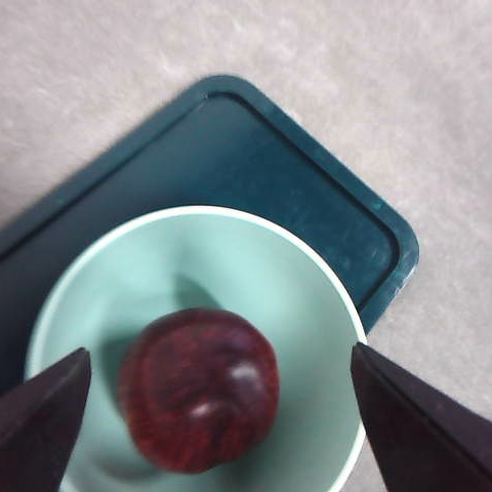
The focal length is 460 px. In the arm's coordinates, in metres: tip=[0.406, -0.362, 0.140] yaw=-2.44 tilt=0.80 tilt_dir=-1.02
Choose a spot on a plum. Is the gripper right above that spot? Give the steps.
Plum: at (200, 390)
Going straight down, the gripper lands at: (208, 383)
Offset right in the image ≈ -0.003 m
Offset up in the image ≈ -0.002 m
Image right, in the arm's axes = (cos(yaw), sin(yaw)) = (cos(-2.44), sin(-2.44)) = (-0.764, -0.645)
Image up, in the arm's axes = (-sin(yaw), cos(yaw)) = (0.645, -0.764)
Move = offset right · image right + offset up · image up = -0.003 · (-0.764, -0.645) + (-0.002) · (0.645, -0.764) = (0.001, 0.003) m
New position = tip + move = (0.406, -0.362) + (0.001, 0.003) = (0.407, -0.359) m
Distance to move = √(0.001² + 0.003²) = 0.003 m
Lined up (within 0.02 m)? 0.003 < 0.02, so yes
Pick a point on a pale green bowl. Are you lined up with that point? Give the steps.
Pale green bowl: at (297, 267)
Going straight down, the gripper lands at: (208, 383)
Offset right in the image ≈ 0.039 m
Offset up in the image ≈ 0.049 m
Image right, in the arm's axes = (cos(yaw), sin(yaw)) = (cos(-2.44), sin(-2.44)) = (-0.764, -0.645)
Image up, in the arm's axes = (-sin(yaw), cos(yaw)) = (0.645, -0.764)
Move = offset right · image right + offset up · image up = 0.039 · (-0.764, -0.645) + 0.049 · (0.645, -0.764) = (0.002, -0.063) m
New position = tip + move = (0.406, -0.362) + (0.002, -0.063) = (0.408, -0.425) m
Distance to move = √(0.002² + (-0.063)²) = 0.063 m
Lined up (within 0.02 m)? 0.063 ≥ 0.02, so no
